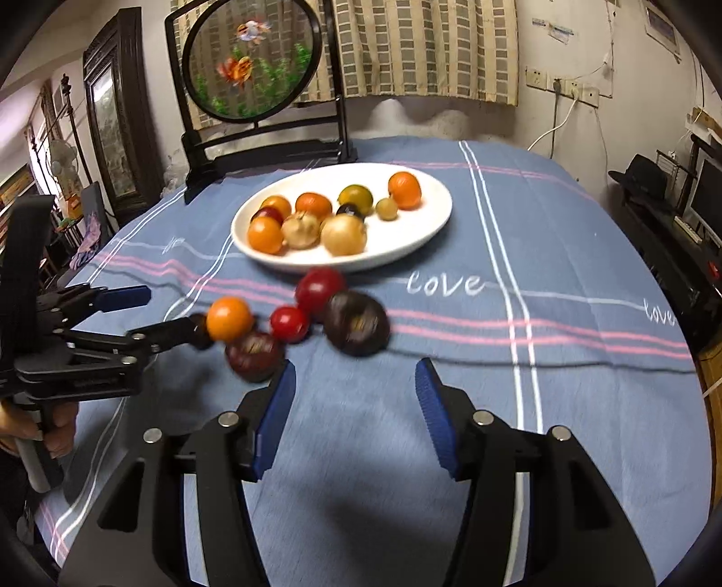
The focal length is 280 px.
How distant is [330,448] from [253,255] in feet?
0.575

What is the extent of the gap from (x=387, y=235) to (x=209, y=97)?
48.6 centimetres

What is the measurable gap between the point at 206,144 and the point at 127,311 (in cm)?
41.1

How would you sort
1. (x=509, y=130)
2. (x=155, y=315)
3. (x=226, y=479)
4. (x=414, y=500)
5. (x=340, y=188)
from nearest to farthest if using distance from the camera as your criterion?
(x=226, y=479)
(x=414, y=500)
(x=155, y=315)
(x=340, y=188)
(x=509, y=130)

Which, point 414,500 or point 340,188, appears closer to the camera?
point 414,500

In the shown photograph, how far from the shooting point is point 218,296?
257 mm

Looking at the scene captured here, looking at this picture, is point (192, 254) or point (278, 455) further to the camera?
point (192, 254)

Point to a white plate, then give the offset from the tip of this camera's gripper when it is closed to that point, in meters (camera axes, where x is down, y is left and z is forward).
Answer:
(433, 226), offset (-0.100, -0.071, 0.119)

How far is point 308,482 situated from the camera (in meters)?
0.132

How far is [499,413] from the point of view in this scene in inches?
5.70

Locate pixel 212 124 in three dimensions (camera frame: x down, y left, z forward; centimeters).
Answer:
(-78.7, 66.8, 97.9)

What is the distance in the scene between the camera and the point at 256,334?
0.195 meters

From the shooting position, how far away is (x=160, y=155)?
122.8 cm

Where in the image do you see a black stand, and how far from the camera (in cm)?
[266,149], 47.8 cm

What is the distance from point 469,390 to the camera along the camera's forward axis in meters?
0.162

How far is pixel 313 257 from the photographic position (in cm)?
27.6

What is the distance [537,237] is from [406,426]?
0.246m

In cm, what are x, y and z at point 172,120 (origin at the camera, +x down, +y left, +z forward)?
(-97.6, 103.7, 106.8)

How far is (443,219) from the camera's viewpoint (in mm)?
252
